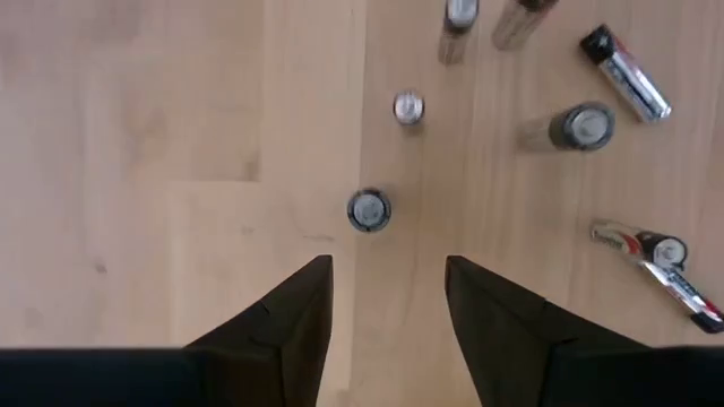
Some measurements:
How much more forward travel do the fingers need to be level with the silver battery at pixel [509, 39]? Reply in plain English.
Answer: To be level with the silver battery at pixel [509, 39], the gripper must still advance 59 mm.
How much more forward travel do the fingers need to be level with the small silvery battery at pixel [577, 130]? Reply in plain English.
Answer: To be level with the small silvery battery at pixel [577, 130], the gripper must still advance 12 mm.
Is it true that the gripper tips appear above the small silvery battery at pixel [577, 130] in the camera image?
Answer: No.
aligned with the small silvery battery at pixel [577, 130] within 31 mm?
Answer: no
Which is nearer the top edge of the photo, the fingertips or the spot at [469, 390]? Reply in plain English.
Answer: The fingertips are nearer the top of the photo than the spot at [469, 390].
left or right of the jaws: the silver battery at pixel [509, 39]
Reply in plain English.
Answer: To center on the silver battery at pixel [509, 39], the arm must translate right.
